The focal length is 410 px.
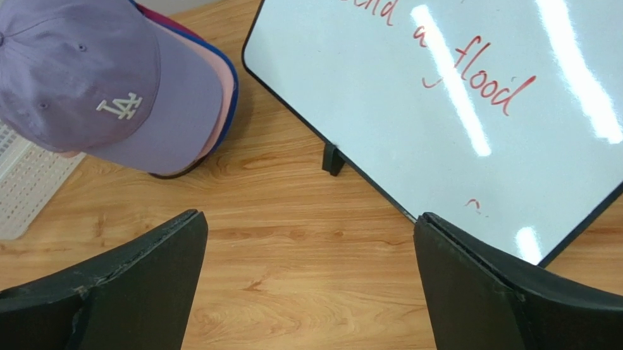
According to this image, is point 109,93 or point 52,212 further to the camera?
point 52,212

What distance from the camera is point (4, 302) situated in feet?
0.217

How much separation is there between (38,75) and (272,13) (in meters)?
0.259

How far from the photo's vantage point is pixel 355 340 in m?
0.387

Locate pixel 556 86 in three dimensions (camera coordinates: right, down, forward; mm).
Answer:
(188, -68, 312)

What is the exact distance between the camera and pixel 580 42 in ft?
0.981

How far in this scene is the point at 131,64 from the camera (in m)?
0.401

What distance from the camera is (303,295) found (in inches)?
16.76

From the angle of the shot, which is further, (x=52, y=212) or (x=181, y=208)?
(x=52, y=212)

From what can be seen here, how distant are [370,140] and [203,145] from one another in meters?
0.197

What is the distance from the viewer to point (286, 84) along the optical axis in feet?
1.603

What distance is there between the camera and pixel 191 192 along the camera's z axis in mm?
549

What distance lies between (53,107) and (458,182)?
1.270 feet

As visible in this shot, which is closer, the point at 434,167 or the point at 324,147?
the point at 434,167

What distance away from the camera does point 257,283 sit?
17.79 inches

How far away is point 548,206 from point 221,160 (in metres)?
0.388

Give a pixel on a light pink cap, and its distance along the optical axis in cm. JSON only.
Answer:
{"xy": [227, 87], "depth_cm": 46.8}

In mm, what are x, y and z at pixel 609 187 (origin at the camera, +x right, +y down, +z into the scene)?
(217, 9, 296)
